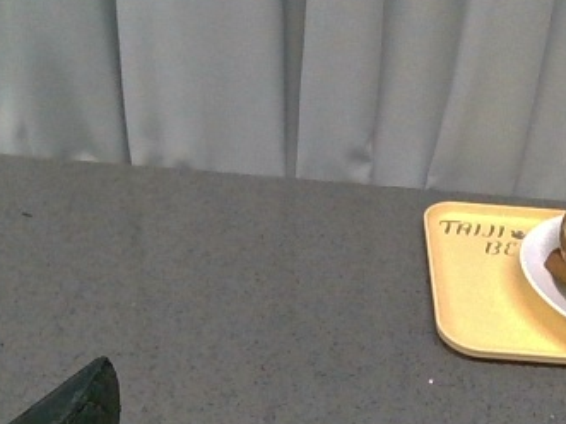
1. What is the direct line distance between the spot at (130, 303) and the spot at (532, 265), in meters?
0.335 m
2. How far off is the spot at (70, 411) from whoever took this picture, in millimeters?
84 mm
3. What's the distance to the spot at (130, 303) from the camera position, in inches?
22.1 in
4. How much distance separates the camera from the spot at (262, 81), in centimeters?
71.0 cm
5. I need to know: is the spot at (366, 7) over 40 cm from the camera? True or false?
true
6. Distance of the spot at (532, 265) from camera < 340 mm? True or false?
false
